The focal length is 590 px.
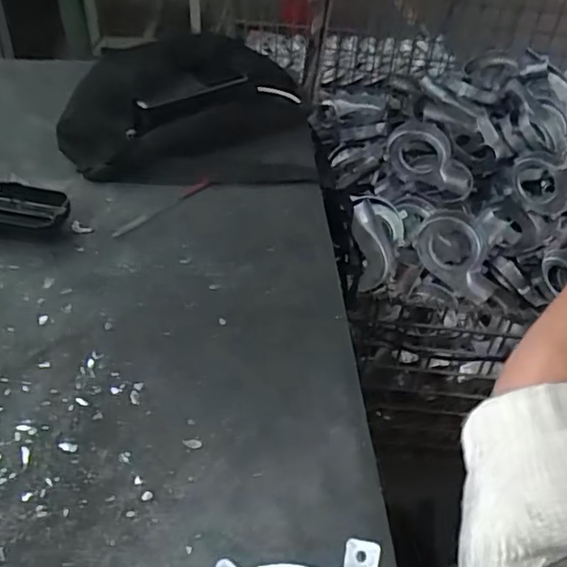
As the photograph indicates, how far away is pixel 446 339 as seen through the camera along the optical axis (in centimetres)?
97.3

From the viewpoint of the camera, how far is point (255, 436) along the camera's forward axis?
365 mm

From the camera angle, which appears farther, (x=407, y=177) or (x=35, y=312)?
(x=407, y=177)

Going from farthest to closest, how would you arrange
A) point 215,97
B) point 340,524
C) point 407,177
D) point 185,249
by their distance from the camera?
1. point 407,177
2. point 215,97
3. point 185,249
4. point 340,524

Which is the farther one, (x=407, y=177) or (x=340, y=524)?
(x=407, y=177)

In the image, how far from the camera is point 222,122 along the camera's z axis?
596 millimetres

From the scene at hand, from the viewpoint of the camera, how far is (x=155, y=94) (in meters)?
0.59

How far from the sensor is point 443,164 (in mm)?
1261

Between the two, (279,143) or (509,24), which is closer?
(279,143)

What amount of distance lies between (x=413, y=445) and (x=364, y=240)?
0.42m

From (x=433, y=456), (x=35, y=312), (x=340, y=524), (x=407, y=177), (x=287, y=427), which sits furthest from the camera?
(x=407, y=177)

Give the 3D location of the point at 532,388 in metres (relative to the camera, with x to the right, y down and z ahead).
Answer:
(0.111, 0.047, 0.261)

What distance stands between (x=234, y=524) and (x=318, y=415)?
0.09 metres

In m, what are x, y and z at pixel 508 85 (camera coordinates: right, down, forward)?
(0.512, -0.451, 1.340)

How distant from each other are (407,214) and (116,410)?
0.93m

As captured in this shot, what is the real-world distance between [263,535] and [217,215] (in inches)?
11.56

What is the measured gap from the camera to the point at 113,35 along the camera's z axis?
90.60 inches

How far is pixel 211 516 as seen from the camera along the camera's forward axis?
32.3 cm

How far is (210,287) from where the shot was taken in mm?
460

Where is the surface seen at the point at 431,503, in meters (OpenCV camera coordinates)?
(0.123, 0.182, 0.486)

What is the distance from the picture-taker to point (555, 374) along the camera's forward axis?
28.0cm

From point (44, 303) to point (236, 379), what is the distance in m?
0.16

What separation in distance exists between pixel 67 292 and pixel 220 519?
21.5 centimetres
